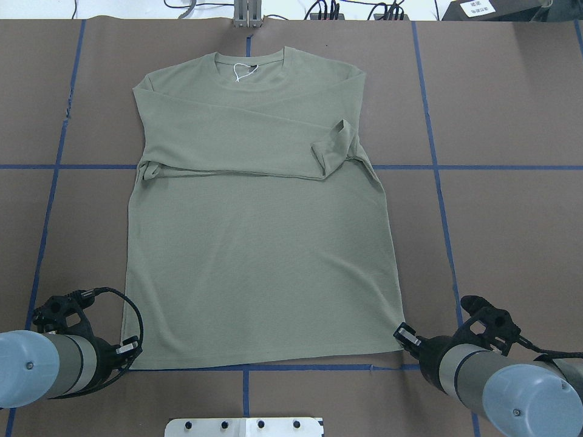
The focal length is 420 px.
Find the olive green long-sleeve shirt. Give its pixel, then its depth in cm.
(285, 250), 83.5 cm
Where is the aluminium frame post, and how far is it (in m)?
(247, 13), 0.989 m
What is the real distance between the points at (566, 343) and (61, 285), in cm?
94.9
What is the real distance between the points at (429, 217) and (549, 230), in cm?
24.2
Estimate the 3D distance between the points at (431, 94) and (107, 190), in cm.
75.1
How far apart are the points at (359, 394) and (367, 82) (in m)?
0.665
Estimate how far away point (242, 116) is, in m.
0.934
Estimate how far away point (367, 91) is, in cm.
97.2
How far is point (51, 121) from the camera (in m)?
0.935
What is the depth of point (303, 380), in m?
0.753
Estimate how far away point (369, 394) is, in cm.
74.5
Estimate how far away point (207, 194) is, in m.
0.875
